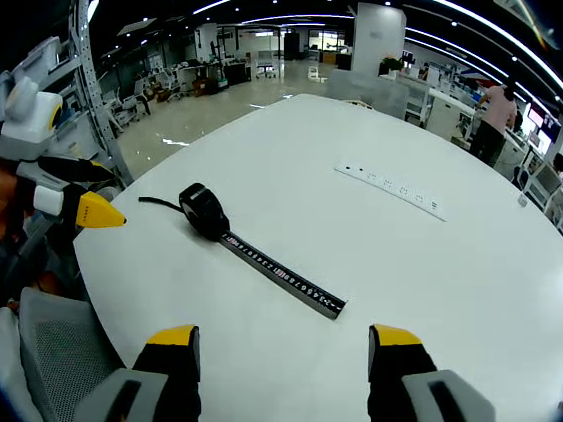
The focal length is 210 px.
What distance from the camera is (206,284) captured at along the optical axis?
0.290m

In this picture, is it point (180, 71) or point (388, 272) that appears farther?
point (180, 71)

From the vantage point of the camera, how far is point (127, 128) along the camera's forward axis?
3243mm

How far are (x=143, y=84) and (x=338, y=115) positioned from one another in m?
4.711

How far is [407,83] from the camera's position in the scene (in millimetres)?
2057

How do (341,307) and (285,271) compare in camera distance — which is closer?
(341,307)

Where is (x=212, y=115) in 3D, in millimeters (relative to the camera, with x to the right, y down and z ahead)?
(-1081, -1520, 2983)

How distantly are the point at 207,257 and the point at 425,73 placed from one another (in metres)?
6.041

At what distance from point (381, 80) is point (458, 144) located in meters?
2.410

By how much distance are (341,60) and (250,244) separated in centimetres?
612.9

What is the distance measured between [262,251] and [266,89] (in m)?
4.502

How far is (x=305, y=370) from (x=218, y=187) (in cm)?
38.5

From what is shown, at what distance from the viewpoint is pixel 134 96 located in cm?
313.4

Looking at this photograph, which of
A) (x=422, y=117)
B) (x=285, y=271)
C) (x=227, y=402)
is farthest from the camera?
(x=422, y=117)

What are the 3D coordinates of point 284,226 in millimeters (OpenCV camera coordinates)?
(5, 27, 366)

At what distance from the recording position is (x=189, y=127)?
2.716 m

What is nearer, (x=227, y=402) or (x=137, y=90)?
(x=227, y=402)

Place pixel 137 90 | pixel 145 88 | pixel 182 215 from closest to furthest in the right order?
pixel 182 215 < pixel 137 90 < pixel 145 88

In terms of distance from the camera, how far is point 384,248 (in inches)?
12.90

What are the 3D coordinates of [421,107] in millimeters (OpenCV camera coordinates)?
(1769, -1383, 2055)

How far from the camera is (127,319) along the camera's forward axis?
0.239 meters

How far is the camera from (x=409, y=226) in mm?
360

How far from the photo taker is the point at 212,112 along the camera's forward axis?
3094mm
